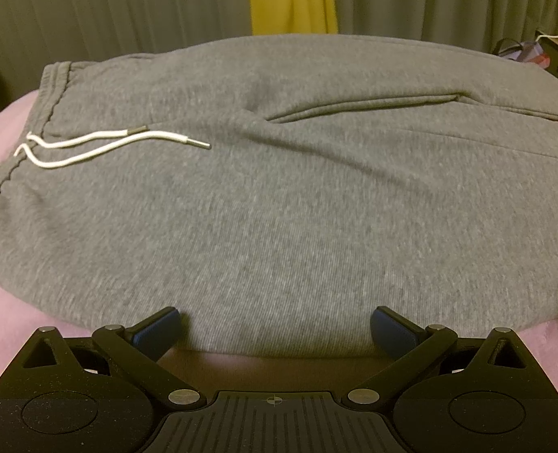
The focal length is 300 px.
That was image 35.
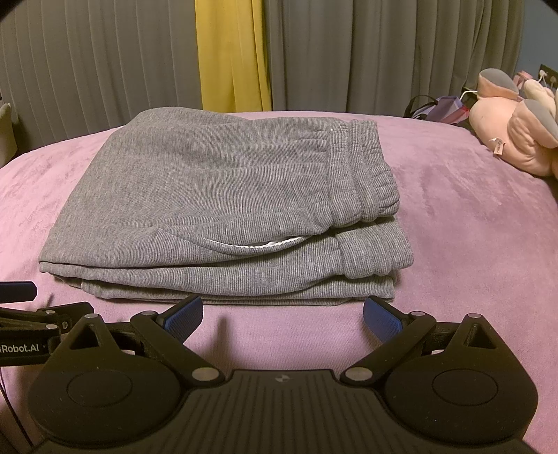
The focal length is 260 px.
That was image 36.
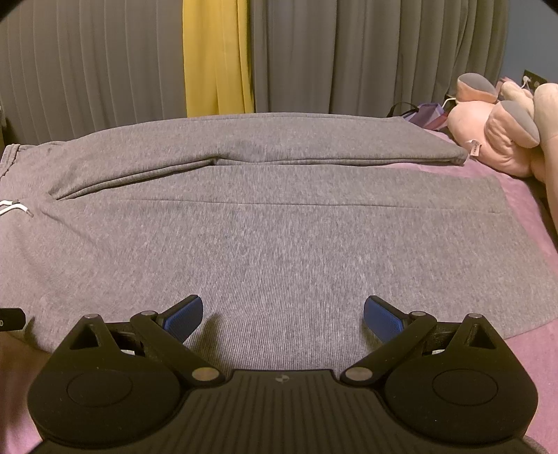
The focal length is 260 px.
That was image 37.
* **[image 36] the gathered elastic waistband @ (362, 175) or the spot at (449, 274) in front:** The gathered elastic waistband @ (362, 175)
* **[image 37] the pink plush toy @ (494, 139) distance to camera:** 33.3 centimetres
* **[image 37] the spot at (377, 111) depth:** 107.9 centimetres
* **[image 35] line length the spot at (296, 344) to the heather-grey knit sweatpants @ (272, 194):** 9.7 centimetres
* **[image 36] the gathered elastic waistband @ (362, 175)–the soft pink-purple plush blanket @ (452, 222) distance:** 15.9 centimetres
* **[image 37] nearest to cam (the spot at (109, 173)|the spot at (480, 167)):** The spot at (109, 173)
